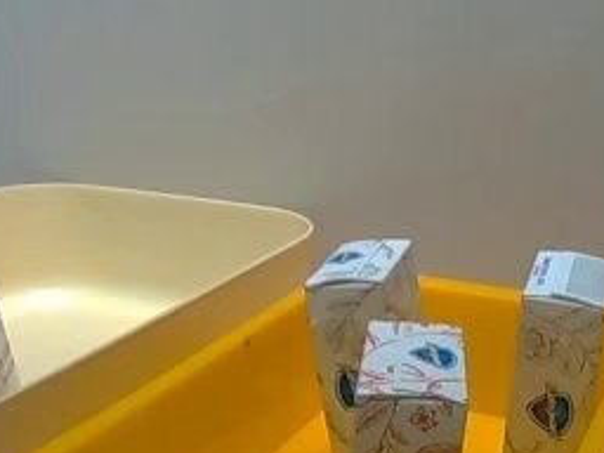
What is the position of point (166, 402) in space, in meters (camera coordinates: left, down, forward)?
(0.052, 0.069, 0.366)

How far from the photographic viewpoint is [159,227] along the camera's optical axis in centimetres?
63.2

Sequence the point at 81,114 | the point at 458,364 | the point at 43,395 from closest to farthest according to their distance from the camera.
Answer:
the point at 458,364, the point at 43,395, the point at 81,114

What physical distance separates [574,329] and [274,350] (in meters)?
0.147

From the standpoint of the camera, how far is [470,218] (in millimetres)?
532

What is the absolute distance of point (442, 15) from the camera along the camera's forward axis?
1.676 ft

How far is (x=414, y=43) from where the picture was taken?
0.523 meters

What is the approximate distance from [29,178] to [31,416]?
0.363 m

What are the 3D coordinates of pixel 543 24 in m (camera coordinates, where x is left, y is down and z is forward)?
(-0.126, -0.105, 0.485)

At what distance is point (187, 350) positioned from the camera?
0.435 metres

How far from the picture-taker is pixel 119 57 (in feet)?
2.051

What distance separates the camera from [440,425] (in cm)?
27.9

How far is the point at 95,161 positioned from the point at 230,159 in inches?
4.27

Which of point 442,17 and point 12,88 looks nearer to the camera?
point 442,17

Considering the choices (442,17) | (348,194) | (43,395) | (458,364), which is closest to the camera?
(458,364)

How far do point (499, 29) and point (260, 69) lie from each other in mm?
150

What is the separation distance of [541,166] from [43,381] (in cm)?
28.5

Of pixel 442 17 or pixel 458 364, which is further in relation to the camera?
pixel 442 17

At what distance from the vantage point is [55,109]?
0.664 meters

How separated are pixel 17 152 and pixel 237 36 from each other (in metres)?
0.205

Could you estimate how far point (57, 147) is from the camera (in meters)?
0.672

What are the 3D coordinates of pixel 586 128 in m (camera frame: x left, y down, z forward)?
(-0.151, -0.053, 0.487)

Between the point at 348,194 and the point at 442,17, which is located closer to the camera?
the point at 442,17
